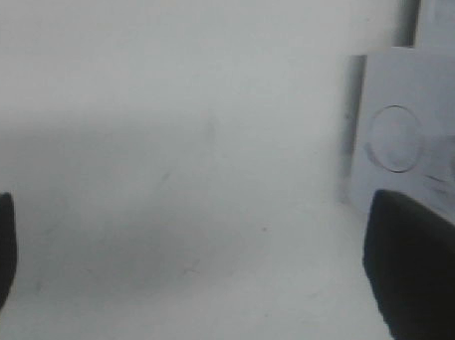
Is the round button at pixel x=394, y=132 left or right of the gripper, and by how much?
About 115mm right.
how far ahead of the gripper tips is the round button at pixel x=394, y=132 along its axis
148mm ahead.
